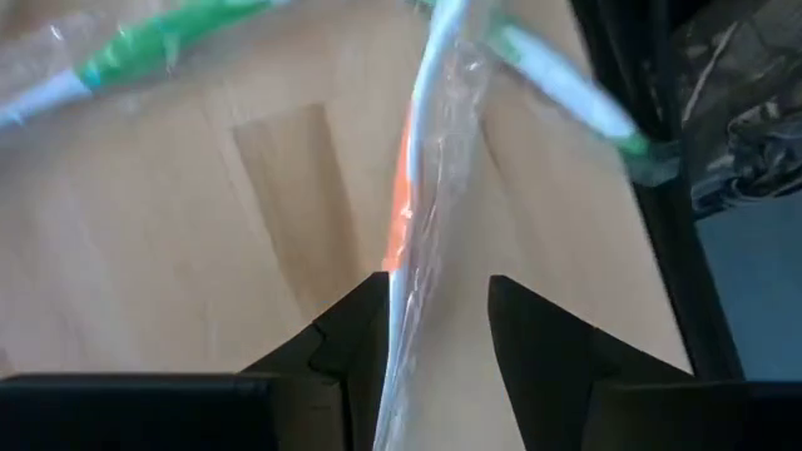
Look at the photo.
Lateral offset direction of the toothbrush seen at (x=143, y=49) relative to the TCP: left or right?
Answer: Left
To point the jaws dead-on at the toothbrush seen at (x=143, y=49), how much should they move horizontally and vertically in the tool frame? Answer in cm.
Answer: 9.3 cm to the left, 6.5 cm up
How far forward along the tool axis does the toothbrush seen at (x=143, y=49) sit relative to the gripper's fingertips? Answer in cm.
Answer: Approx. 4.2 cm
